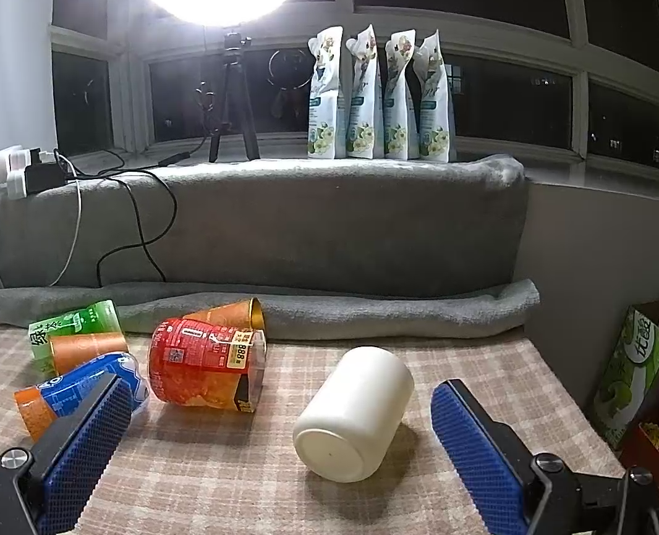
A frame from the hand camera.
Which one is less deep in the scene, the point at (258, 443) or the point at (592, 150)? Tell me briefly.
Going with the point at (258, 443).
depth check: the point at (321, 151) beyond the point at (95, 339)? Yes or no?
Yes
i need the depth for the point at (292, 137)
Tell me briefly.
I'd say 118.6 cm.
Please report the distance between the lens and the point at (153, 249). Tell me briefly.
Somewhere near 46.4 cm.
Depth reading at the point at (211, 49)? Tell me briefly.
Somewhere near 101.9 cm.
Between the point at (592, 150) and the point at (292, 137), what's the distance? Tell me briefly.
They're about 115.1 cm apart.
